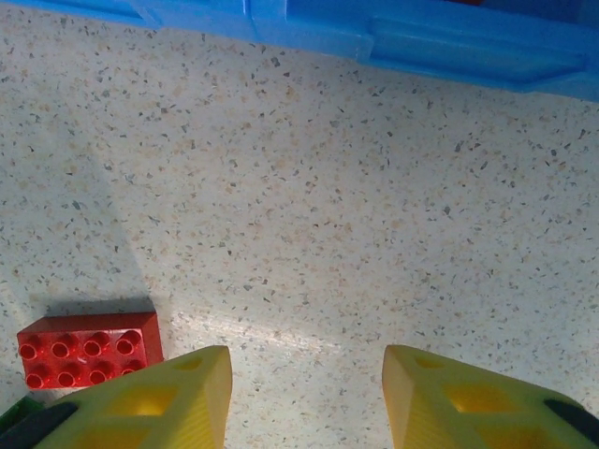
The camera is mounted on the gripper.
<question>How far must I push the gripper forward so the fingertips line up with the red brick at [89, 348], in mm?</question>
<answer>65 millimeters forward.</answer>
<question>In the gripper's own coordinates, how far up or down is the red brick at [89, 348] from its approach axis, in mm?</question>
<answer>Move 60 millimeters down.</answer>
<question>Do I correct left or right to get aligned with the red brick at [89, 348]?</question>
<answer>Hmm, left.</answer>
